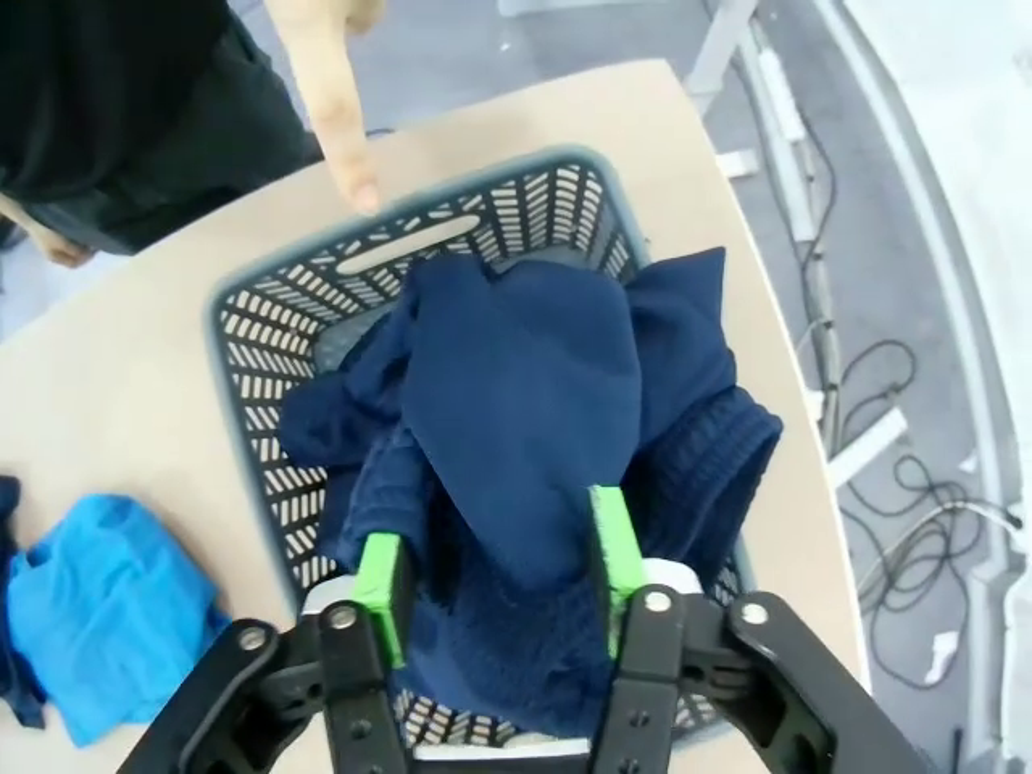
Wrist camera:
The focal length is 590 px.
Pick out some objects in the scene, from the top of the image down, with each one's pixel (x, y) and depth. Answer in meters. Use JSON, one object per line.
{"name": "gray plastic basket", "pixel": [287, 318], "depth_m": 0.346}
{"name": "bright blue cloth", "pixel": [110, 615], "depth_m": 0.348}

